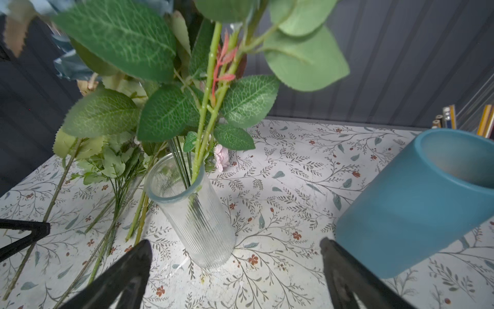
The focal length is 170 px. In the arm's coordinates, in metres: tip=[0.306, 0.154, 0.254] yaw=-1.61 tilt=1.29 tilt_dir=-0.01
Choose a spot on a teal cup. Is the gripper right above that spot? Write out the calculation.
Teal cup: pixel (417, 208)
Where the gripper would land: below the image
Offset right in the image ≈ 0.165 m
Offset up in the image ≈ 0.054 m
Image right, in the arm's axes = (cos(yaw), sin(yaw)) = (cos(-1.61), sin(-1.61)) = (-0.039, -0.999)
Image up, in the arm's axes = (-sin(yaw), cos(yaw)) = (0.999, -0.039)
Move = offset right · image right + offset up · image up = 0.165 · (-0.039, -0.999) + 0.054 · (0.999, -0.039) = (0.048, -0.167) m
Goal = tip + move = (0.306, 0.154) + (0.048, -0.167) = (0.354, -0.013) m
Distance to move = √(0.048² + (-0.167)²) = 0.174 m
Lined up (within 0.02 m)? 0.174 ≥ 0.02, so no
